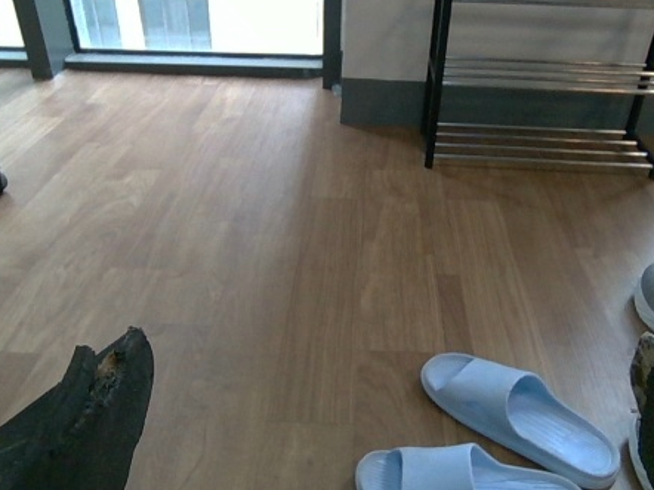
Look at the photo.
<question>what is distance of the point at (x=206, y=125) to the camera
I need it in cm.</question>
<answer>146.1</answer>
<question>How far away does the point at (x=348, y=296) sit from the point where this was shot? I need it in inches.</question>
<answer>35.7</answer>
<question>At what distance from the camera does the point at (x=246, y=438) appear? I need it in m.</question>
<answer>0.695</answer>
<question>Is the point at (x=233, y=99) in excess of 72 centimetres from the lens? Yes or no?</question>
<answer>yes</answer>
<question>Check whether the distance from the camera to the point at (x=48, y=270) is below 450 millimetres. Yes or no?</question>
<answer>no</answer>
